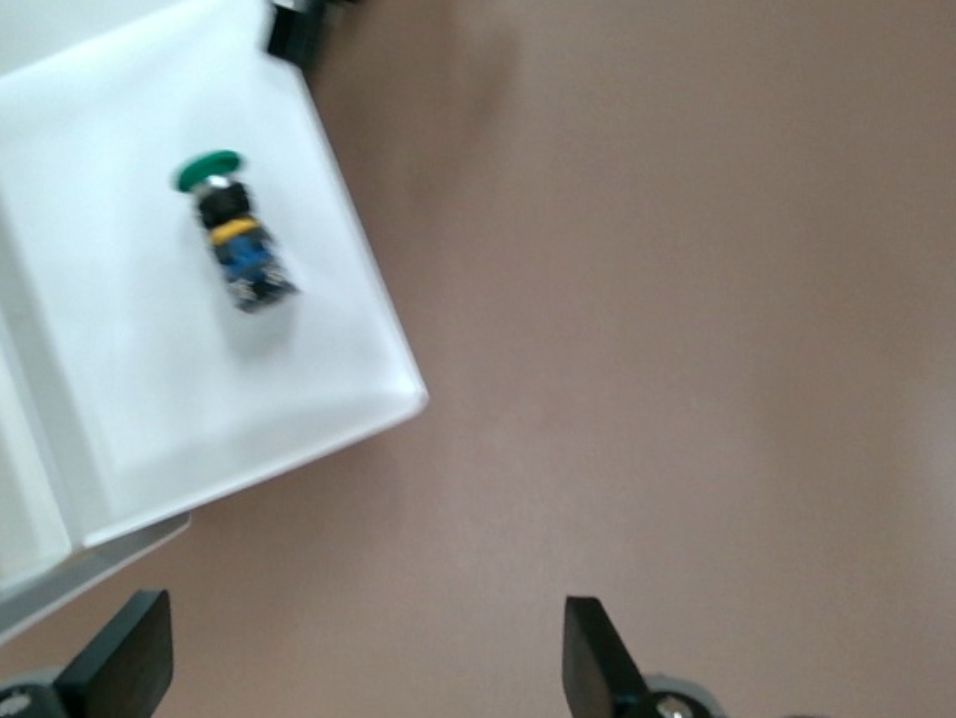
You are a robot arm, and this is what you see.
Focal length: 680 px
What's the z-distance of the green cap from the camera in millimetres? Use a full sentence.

The camera is separated from the green cap by 337 mm.

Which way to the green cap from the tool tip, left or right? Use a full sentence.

With respect to the fingers, the green cap is located on the left.

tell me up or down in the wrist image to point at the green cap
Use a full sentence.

For the jaws to point directly at the green cap, the camera frame direction is up.

